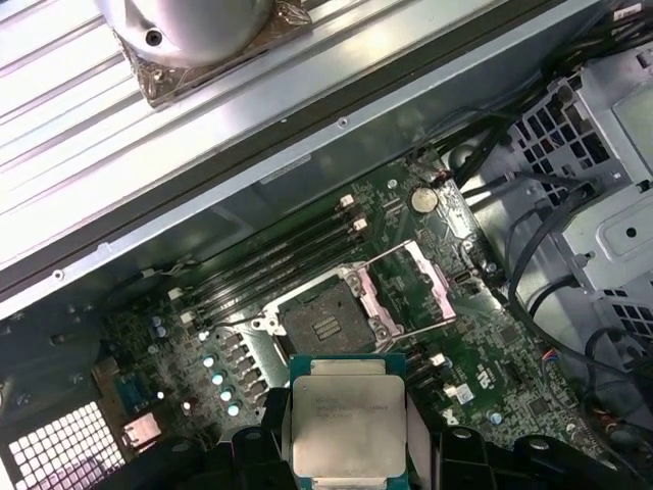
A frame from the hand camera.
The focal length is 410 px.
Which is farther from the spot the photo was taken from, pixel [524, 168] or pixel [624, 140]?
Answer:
Pixel [524, 168].
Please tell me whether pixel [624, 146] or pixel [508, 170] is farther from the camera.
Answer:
Pixel [508, 170].
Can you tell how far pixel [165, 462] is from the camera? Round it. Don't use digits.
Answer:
Ten centimetres.
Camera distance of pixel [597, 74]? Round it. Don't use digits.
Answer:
Twenty-four centimetres.
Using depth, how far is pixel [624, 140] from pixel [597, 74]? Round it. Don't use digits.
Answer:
Four centimetres.
